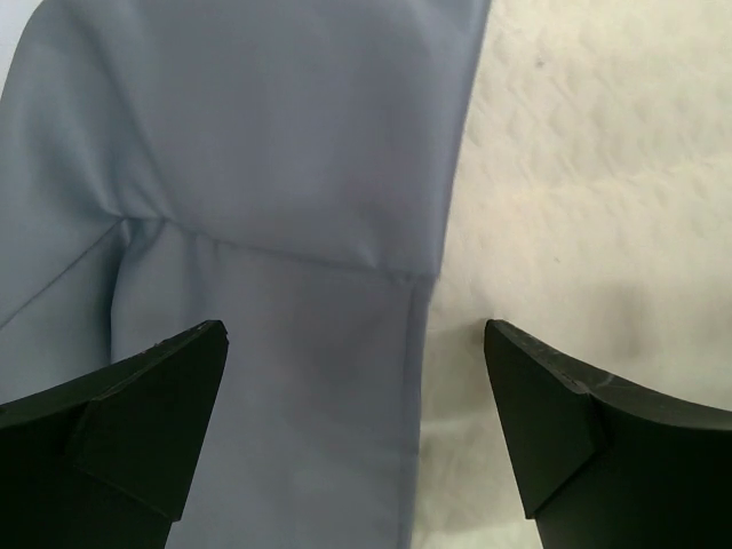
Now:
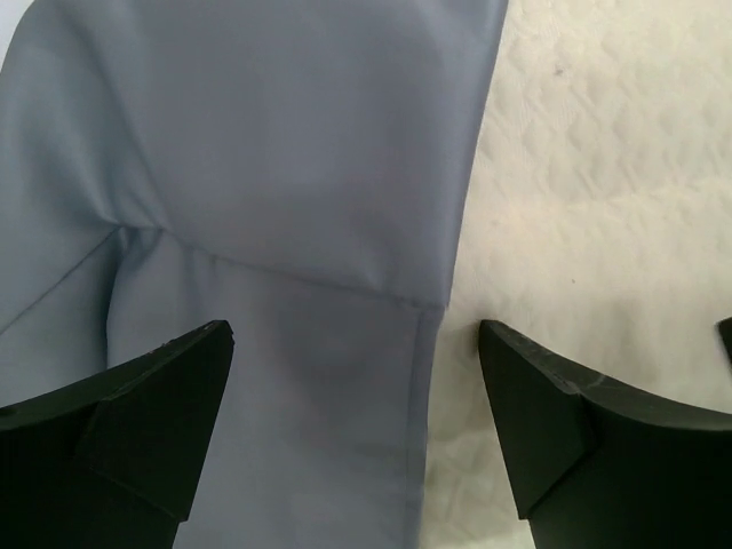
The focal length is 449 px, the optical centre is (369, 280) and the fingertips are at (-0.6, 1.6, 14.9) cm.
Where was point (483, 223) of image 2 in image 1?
[471, 205]
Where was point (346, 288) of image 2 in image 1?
[340, 268]
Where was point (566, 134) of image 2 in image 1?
[548, 122]
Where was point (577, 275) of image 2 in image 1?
[560, 254]
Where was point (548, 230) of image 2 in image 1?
[532, 212]
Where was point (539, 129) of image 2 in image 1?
[522, 118]
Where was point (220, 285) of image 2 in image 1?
[222, 268]
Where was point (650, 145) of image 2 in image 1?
[626, 133]
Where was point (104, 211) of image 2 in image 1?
[108, 204]
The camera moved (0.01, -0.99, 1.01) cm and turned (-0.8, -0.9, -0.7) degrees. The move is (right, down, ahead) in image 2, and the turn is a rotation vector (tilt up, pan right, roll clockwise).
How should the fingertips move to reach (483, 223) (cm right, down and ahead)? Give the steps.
Match in image 1: (471, 205)
Lens distortion: small
With the camera's turn undone = (471, 205) rotated by (0.8, 0.9, 0.7) degrees = (480, 200)
Parallax in y = 200 − 223 = -23 px
Pixels from centre = 200 − 280 = -80 px
Depth = (focal length × move down − pixels from centre × move ahead) / parallax = (449 × (-0.99) − (-80) × 1.01) / (-23) = (-444.51 − (-80.8)) / (-23) = -363.71 / (-23) = 15.8 cm
Right of the camera = (x − centre x) × depth / focal length = (483 − 369) × 15.8 / 449 = 4.0 cm
Down from the camera = (y − centre y) × depth / focal length = (223 − 280) × 15.8 / 449 = -2.0 cm
From the fingertips = (right, down, depth) − fingertips = (4.0, -2.0, 15.8) − (-0.6, 1.6, 14.9) = (4.6, -3.6, 0.9) cm
Between the fingers? no
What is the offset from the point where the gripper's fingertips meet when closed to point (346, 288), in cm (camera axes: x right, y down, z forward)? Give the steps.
Match in image 1: (340, 268)
Lens distortion: small
With the camera's turn undone = (340, 268) rotated by (0.8, 0.9, 0.7) degrees = (347, 261)
Parallax in y = 261 − 288 = -27 px
Pixels from centre = 261 − 280 = -19 px
Depth = (focal length × move down − pixels from centre × move ahead) / parallax = (449 × (-0.99) − (-19) × 1.01) / (-27) = (-444.51 − (-19.19)) / (-27) = -425.32 / (-27) = 15.8 cm
Right of the camera = (x − centre x) × depth / focal length = (346 − 369) × 15.8 / 449 = -0.8 cm
Down from the camera = (y − centre y) × depth / focal length = (288 − 280) × 15.8 / 449 = 0.3 cm
From the fingertips = (right, down, depth) − fingertips = (-0.8, 0.3, 15.8) − (-0.6, 1.6, 14.9) = (-0.2, -1.3, 0.9) cm
Between the fingers? no
